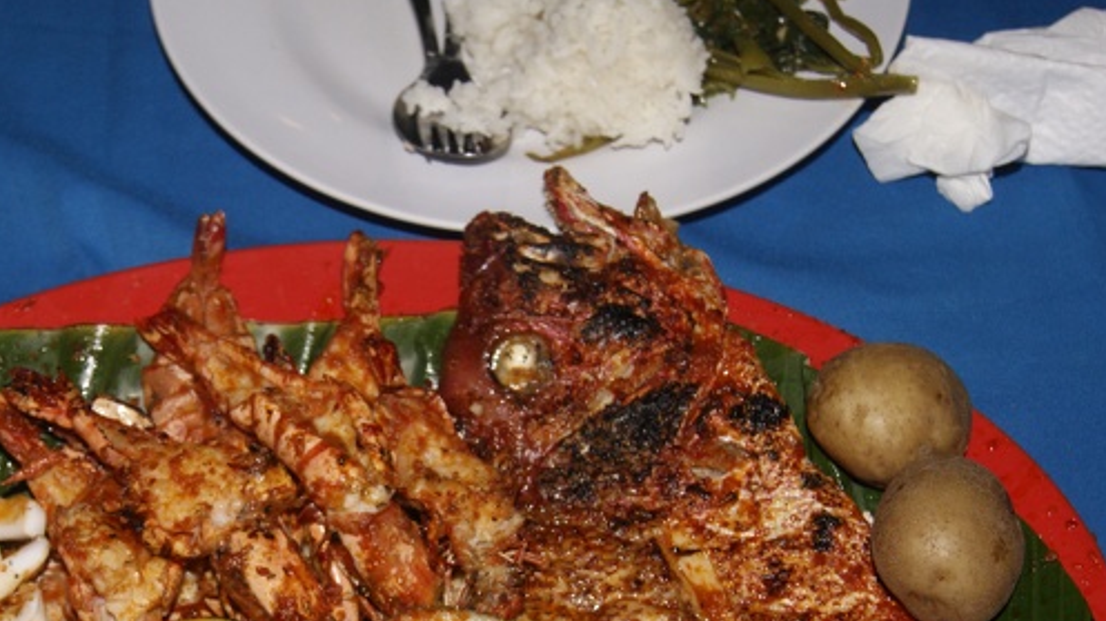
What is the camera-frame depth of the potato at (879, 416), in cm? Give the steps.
Opposite edges: (806, 416), (973, 416)
Real size across the view ≈ 5.0 cm
Size in pixels = 973 - 806 = 167 px
Focal length ≈ 2050 px
Distance = focal length * real size / size in pixels = 2050 * 5.0 / 167 = 61.4 cm
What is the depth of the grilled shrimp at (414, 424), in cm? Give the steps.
Opposite edges: (342, 268), (520, 608)
Real size across the view ≈ 11.2 cm
Size in pixels = sqrt((520 - 342)^2 + (608 - 268)^2) = 384 px
Distance = focal length * real size / size in pixels = 2050 * 11.2 / 384 = 59.8 cm
